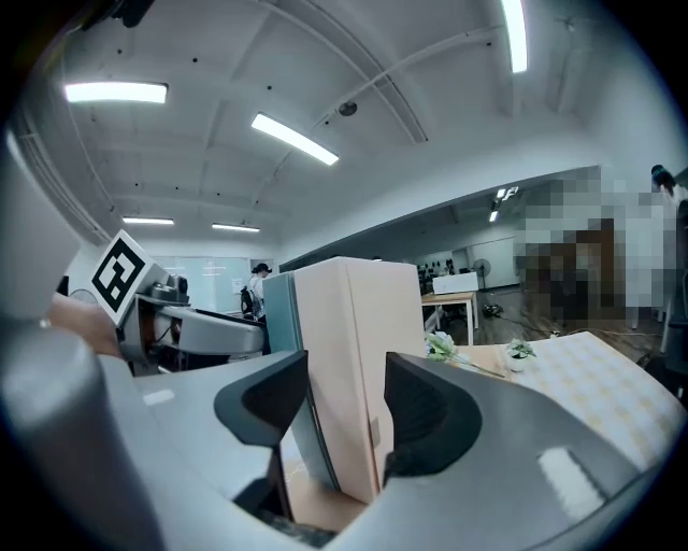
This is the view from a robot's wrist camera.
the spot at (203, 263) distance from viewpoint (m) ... 3.78
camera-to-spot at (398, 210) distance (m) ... 2.70
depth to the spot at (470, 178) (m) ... 1.87
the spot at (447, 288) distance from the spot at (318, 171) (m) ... 3.45
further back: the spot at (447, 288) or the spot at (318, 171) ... spot at (318, 171)
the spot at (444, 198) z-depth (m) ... 2.17
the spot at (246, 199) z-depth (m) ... 3.87
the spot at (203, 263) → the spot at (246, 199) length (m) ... 2.21
